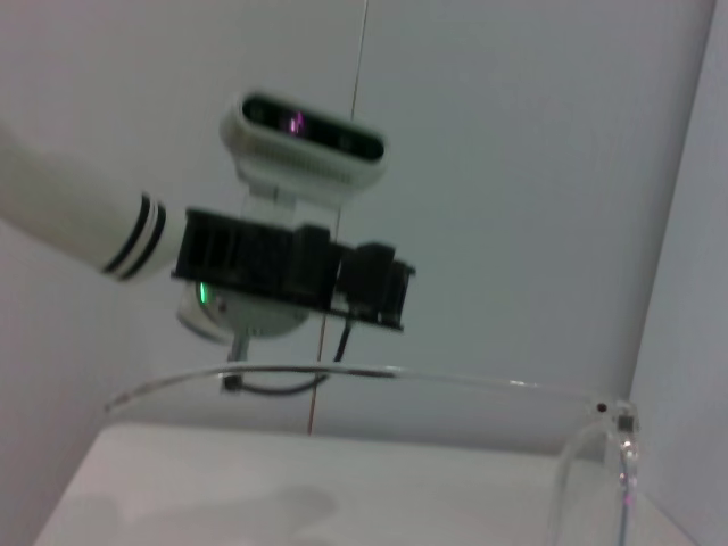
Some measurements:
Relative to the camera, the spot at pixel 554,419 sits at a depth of 866 mm.
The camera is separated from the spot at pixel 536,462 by 815 mm.
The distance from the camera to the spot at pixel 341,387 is 813 mm.
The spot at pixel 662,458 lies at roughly 746 mm from the camera.
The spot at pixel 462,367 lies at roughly 831 mm from the camera.
